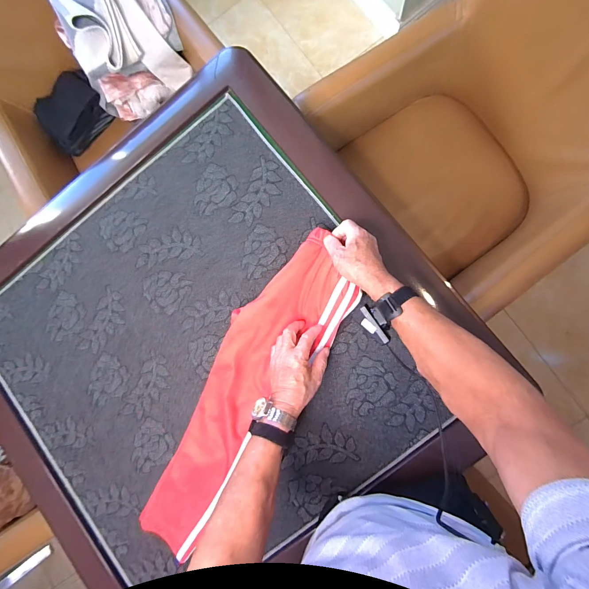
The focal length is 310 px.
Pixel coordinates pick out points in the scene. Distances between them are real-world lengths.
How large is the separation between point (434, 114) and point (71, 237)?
1005 mm

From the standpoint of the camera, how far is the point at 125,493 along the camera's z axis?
0.630 m

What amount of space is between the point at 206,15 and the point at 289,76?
0.555 m

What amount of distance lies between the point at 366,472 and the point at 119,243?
2.246 ft

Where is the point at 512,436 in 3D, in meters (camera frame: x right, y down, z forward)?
(0.214, 0.140, 0.301)

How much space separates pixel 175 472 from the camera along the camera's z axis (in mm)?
609

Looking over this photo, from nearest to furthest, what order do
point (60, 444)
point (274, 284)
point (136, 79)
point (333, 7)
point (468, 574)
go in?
point (468, 574), point (274, 284), point (60, 444), point (136, 79), point (333, 7)

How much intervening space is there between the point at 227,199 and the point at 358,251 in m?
0.317

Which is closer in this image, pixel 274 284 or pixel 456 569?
pixel 456 569

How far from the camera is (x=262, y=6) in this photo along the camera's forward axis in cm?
148.3

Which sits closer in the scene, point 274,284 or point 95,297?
point 274,284

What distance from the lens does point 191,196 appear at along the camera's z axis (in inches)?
25.31

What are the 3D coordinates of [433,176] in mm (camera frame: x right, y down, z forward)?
(386, -327, 852)

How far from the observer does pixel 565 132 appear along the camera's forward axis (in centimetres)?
69.9

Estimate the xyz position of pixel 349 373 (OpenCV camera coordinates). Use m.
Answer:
(0.106, 0.153, 0.588)

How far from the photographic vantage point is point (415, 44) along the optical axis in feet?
2.475

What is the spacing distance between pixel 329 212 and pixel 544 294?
1127 mm

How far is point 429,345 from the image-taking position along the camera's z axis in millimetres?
398

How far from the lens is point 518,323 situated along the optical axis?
1259 millimetres

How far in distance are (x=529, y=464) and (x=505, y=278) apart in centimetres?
50.8

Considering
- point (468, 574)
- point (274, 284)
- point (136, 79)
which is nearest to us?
point (468, 574)

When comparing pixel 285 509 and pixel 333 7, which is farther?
pixel 333 7

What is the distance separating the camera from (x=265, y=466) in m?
0.439
